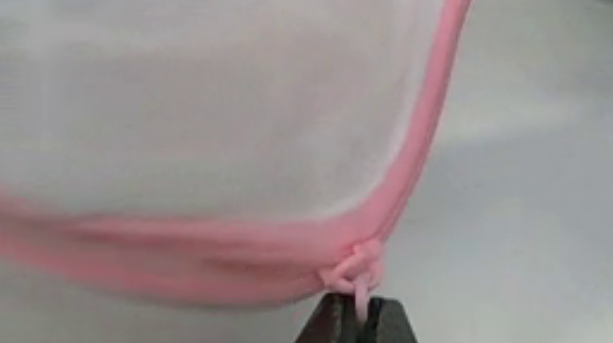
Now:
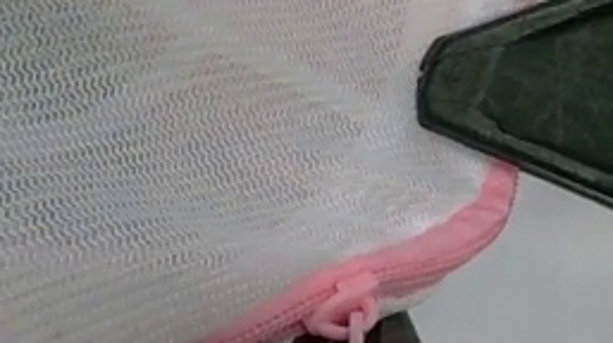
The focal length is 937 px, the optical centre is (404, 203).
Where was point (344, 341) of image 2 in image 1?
on the gripper
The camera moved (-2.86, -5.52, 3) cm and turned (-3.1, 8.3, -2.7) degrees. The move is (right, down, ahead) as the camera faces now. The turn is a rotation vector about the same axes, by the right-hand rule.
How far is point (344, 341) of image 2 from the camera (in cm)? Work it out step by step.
Same point in image 1: it moves with the camera, so can't triangulate
Estimated depth ~ 12.1 cm
